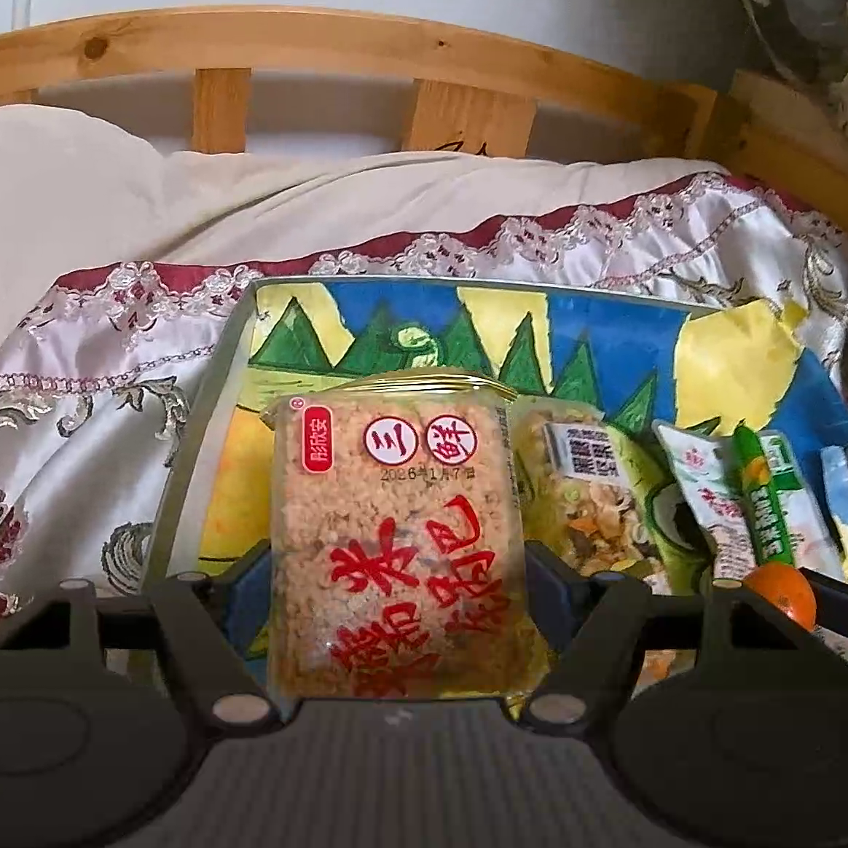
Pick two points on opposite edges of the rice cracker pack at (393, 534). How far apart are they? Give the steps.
True size ≈ 7.0 cm
Endpoints: (269, 537), (524, 531)
Size in pixels = √((524 − 269)² + (537 − 531)²) = 255 px
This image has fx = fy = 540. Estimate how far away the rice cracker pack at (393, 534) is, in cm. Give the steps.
Distance = focal length × true size ÷ size in pixels = 540 × 7.0 ÷ 255 = 14.8 cm
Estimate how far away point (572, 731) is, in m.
0.055
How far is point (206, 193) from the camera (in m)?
0.337
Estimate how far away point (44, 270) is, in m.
0.284
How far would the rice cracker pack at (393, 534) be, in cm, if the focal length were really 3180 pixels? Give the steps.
Distance = focal length × true size ÷ size in pixels = 3180 × 7.0 ÷ 255 = 87.3 cm
